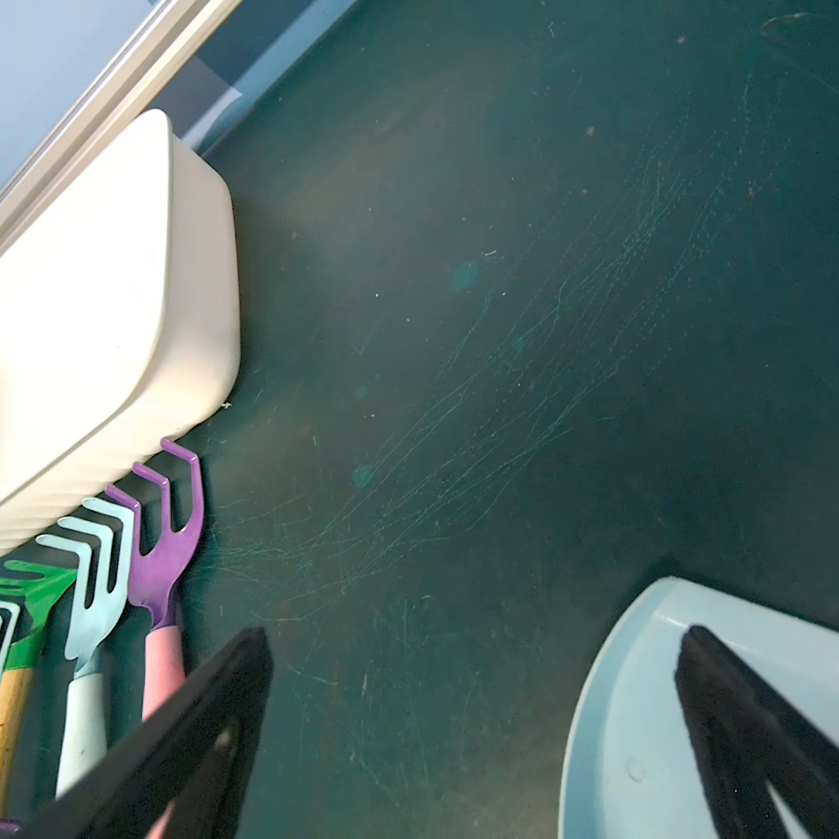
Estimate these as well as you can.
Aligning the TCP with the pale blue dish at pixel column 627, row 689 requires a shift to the right.
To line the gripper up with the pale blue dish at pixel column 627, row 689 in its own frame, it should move 6.0 centimeters right and 7.3 centimeters down.
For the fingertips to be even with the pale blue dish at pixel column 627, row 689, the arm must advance 4.7 centimeters.
